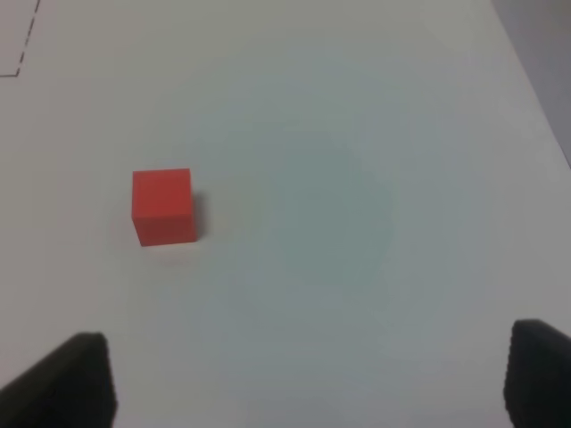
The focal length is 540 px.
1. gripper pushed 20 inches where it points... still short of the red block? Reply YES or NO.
NO.
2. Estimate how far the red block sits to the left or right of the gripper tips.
About 3.1 inches to the left, I think.
